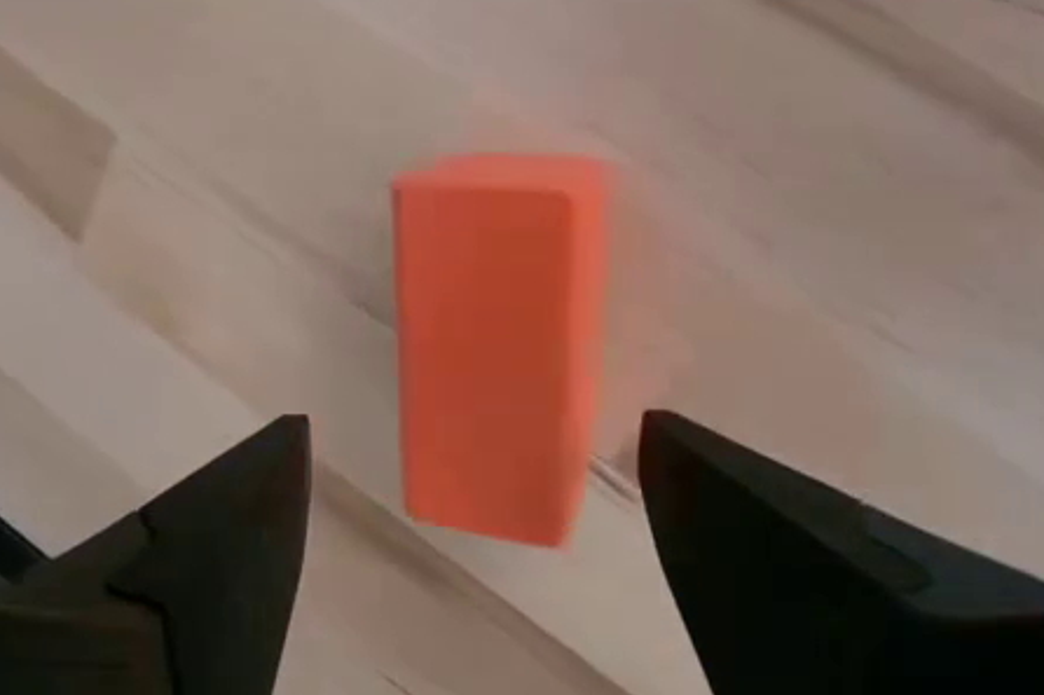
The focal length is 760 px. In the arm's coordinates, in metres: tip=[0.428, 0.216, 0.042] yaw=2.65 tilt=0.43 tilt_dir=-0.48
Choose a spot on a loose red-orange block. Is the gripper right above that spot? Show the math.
Loose red-orange block: pixel (495, 335)
Where the gripper would land: (513, 406)
Error right in the picture ≈ -0.004 m
Error up in the picture ≈ 0.012 m
Picture right, in the arm's axes = (cos(yaw), sin(yaw)) = (cos(2.65), sin(2.65)) = (-0.882, 0.472)
Picture up, in the arm's axes = (-sin(yaw), cos(yaw)) = (-0.472, -0.882)
Move = error right × picture right + error up × picture up = -0.004 × (-0.882, 0.472) + 0.012 × (-0.472, -0.882) = (-0.002, -0.012) m
New position = tip + move = (0.428, 0.216) + (-0.002, -0.012) = (0.426, 0.204) m
Length of the move = √((-0.002)² + (-0.012)²) = 0.012 m
Lined up (within 0.02 m)? 0.012 < 0.02, so yes
